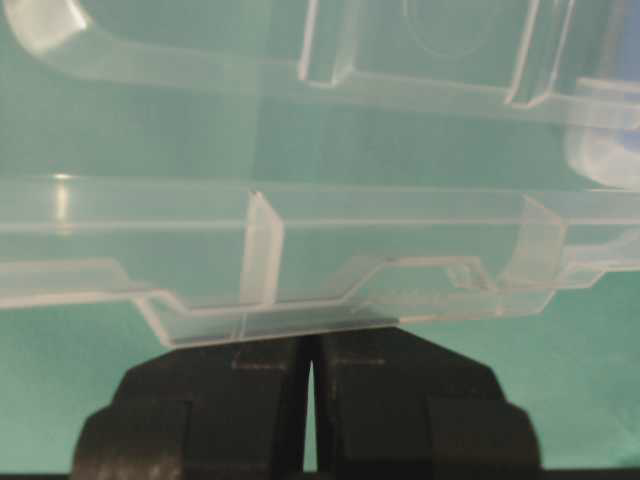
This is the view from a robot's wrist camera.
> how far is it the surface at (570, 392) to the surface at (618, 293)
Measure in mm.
They're about 61 mm apart.
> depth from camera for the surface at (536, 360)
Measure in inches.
13.8 in from the camera.
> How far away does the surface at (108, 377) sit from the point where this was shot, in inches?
Depth: 11.7 in.
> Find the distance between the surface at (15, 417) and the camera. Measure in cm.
I'd say 29.2 cm.
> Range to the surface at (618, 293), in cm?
Maybe 34.9 cm.
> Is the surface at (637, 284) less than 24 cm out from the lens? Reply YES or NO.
NO
